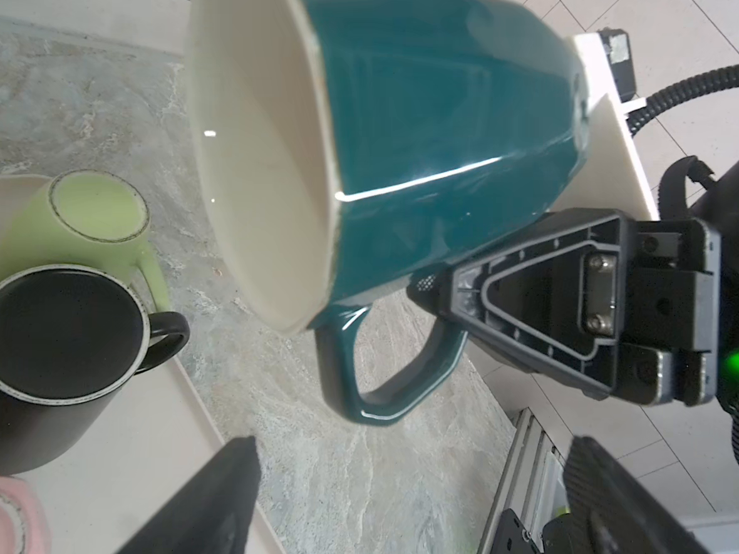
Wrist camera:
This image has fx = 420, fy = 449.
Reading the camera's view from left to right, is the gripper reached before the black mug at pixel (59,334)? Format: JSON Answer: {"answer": "no"}
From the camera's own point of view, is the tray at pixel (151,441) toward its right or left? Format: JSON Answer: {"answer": "left"}
